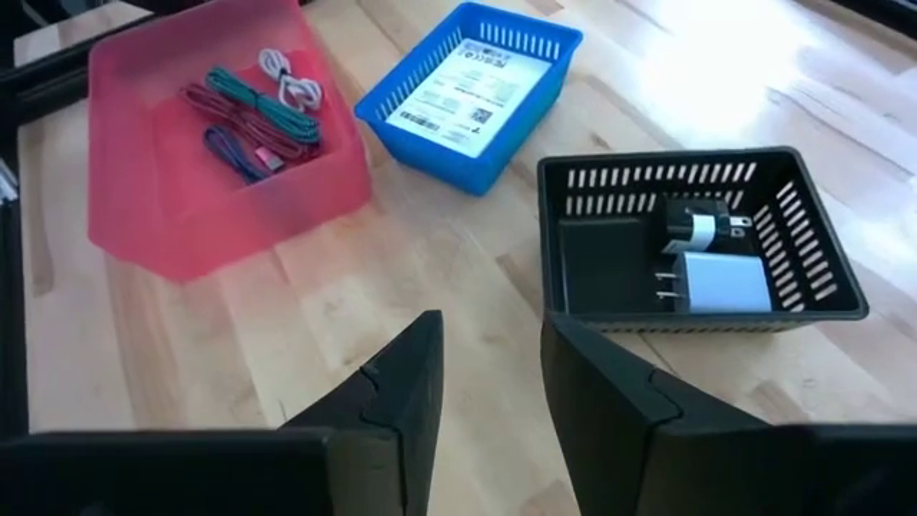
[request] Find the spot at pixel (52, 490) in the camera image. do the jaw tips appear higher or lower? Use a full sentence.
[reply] In the camera image, the jaw tips appear higher than the spot at pixel (52, 490).
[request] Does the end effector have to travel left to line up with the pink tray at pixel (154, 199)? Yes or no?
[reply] Yes
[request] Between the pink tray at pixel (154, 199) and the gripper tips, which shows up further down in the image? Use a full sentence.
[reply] The gripper tips are further down in the image.
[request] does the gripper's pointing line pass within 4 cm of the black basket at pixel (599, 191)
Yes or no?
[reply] No
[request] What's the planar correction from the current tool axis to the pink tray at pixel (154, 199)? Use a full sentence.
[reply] The alignment correction needed for the pink tray at pixel (154, 199) in gripper coordinates is 26.2 cm to the left and 3.7 cm down.
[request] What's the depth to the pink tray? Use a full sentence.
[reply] Looking through the camera, the pink tray is about 38.4 cm away.
